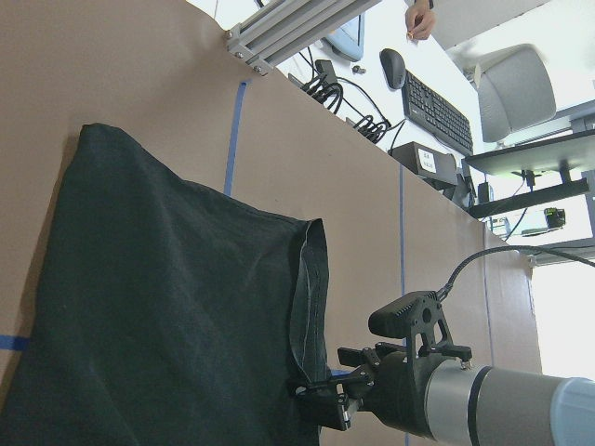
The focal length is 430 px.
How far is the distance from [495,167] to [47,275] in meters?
1.04

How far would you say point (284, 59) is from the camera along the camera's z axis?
0.55 meters

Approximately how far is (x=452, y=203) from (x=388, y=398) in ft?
2.29

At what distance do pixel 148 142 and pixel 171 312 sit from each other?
0.568ft

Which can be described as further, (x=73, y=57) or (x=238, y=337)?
(x=238, y=337)

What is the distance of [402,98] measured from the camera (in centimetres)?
116.1

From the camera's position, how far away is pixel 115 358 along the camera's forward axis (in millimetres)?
366

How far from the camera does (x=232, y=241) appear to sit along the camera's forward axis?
1.613 feet

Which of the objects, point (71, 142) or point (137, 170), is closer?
point (71, 142)

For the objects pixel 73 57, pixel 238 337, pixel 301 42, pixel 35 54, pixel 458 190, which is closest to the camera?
pixel 35 54

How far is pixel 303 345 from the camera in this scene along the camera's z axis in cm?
53.7

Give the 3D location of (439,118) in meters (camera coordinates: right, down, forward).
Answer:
(0.423, -0.321, 1.296)

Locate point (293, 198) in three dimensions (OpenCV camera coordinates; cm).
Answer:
(-0.6, -3.7, 59.2)

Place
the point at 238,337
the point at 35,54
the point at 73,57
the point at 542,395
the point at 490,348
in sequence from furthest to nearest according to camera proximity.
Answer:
the point at 490,348
the point at 238,337
the point at 73,57
the point at 35,54
the point at 542,395

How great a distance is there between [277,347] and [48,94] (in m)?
0.35

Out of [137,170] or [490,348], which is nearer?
[137,170]

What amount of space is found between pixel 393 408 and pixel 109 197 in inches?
12.79

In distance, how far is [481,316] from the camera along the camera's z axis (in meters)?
1.01

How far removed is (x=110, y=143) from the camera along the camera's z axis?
39.4 cm

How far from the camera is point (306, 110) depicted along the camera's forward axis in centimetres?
64.9

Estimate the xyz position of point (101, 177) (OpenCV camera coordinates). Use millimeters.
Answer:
(-176, -43, 387)

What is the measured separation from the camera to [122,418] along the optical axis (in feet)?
1.17

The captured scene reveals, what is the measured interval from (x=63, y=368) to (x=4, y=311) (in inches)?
2.38
